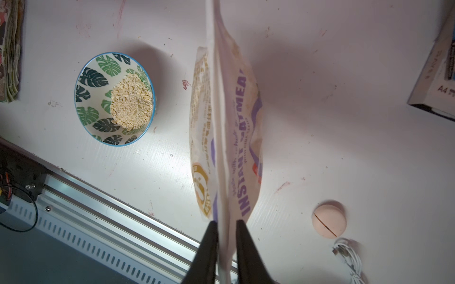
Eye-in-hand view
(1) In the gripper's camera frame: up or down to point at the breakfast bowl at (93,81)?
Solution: Up
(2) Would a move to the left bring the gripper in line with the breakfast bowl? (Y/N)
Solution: Y
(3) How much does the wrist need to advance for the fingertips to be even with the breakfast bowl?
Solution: About 18.5 centimetres
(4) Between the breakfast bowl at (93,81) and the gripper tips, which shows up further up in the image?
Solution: The breakfast bowl at (93,81)
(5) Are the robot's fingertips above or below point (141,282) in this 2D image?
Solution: Above
